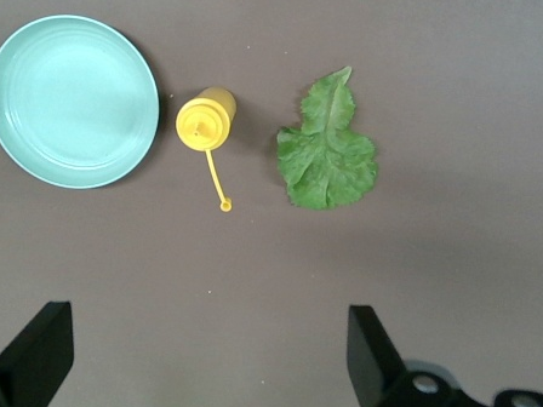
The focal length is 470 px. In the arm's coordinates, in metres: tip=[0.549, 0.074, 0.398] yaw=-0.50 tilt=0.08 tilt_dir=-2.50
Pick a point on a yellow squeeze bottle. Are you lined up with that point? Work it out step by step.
Yellow squeeze bottle: at (206, 118)
Where the gripper would land: (244, 130)
Error right in the image ≈ -0.029 m
Error up in the image ≈ 0.036 m
Image right, in the arm's axes = (cos(yaw), sin(yaw)) = (cos(-0.50), sin(-0.50)) = (0.878, -0.479)
Image up, in the arm's axes = (-sin(yaw), cos(yaw)) = (0.479, 0.878)
Move = error right × image right + error up × image up = -0.029 × (0.878, -0.479) + 0.036 × (0.479, 0.878) = (-0.008, 0.045) m
Target = tip + move = (0.549, 0.074) + (-0.008, 0.045) = (0.541, 0.119) m
Distance to move = √((-0.008)² + 0.045²) = 0.046 m
Lined up (within 0.02 m)? 0.046 ≥ 0.02, so no
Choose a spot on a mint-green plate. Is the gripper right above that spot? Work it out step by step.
Mint-green plate: at (70, 87)
Where the gripper would land: (244, 130)
Error right in the image ≈ -0.202 m
Error up in the image ≈ 0.053 m
Image right, in the arm's axes = (cos(yaw), sin(yaw)) = (cos(-0.50), sin(-0.50)) = (0.878, -0.479)
Image up, in the arm's axes = (-sin(yaw), cos(yaw)) = (0.479, 0.878)
Move = error right × image right + error up × image up = -0.202 × (0.878, -0.479) + 0.053 × (0.479, 0.878) = (-0.152, 0.143) m
Target = tip + move = (0.549, 0.074) + (-0.152, 0.143) = (0.397, 0.217) m
Distance to move = √((-0.152)² + 0.143²) = 0.209 m
Lined up (within 0.02 m)? 0.209 ≥ 0.02, so no
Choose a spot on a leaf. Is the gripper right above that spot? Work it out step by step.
Leaf: at (327, 166)
Where the gripper would land: (244, 130)
Error right in the image ≈ 0.098 m
Error up in the image ≈ -0.041 m
Image right, in the arm's axes = (cos(yaw), sin(yaw)) = (cos(-0.50), sin(-0.50)) = (0.878, -0.479)
Image up, in the arm's axes = (-sin(yaw), cos(yaw)) = (0.479, 0.878)
Move = error right × image right + error up × image up = 0.098 × (0.878, -0.479) + (-0.041) × (0.479, 0.878) = (0.066, -0.083) m
Target = tip + move = (0.549, 0.074) + (0.066, -0.083) = (0.615, -0.009) m
Distance to move = √(0.066² + (-0.083)²) = 0.106 m
Lined up (within 0.02 m)? 0.106 ≥ 0.02, so no
